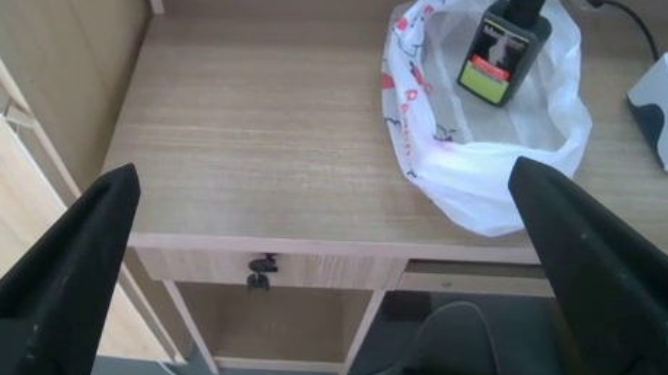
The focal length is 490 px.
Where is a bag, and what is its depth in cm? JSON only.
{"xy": [475, 146], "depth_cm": 38.7}
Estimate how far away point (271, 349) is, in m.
0.983
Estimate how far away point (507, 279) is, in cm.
53.2
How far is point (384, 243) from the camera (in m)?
0.447
